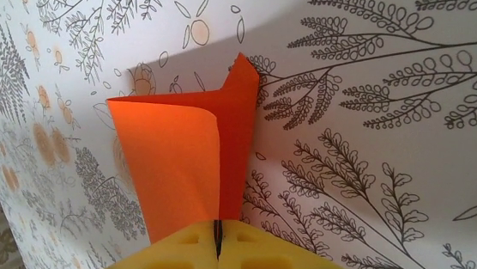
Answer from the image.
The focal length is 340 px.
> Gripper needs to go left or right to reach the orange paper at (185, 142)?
left
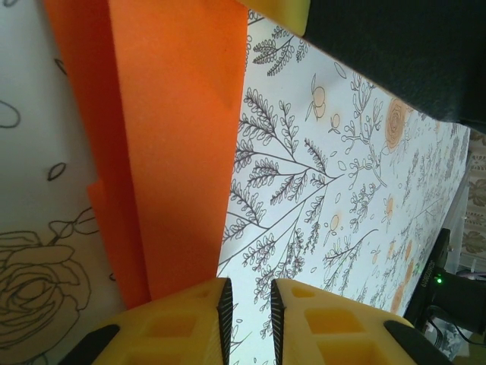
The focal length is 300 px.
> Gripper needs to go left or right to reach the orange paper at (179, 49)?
left
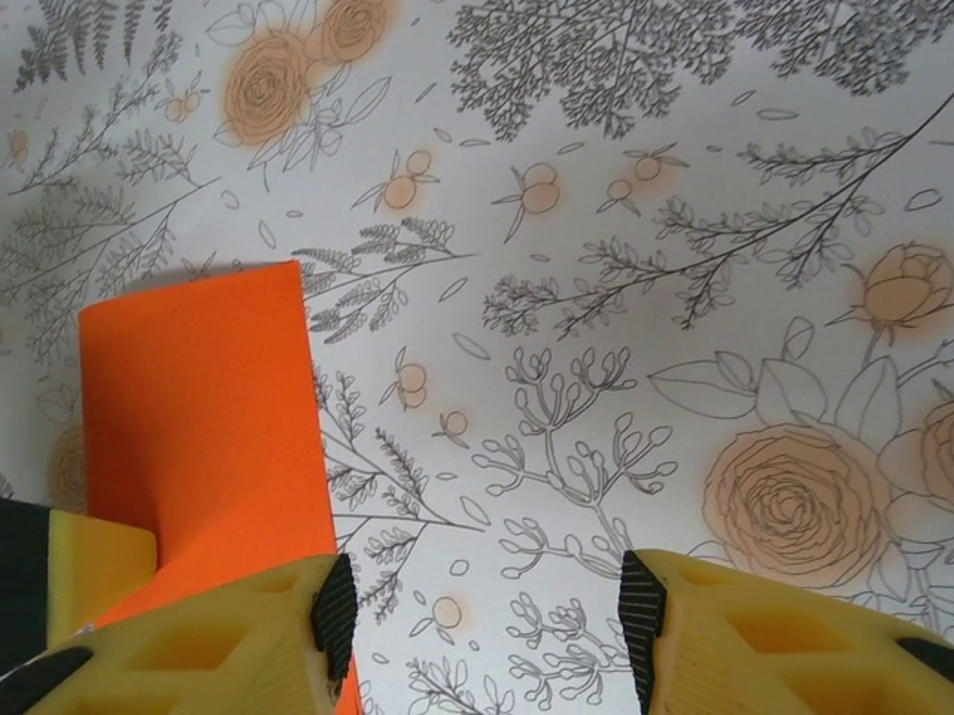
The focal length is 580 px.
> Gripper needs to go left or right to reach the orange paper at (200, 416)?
left
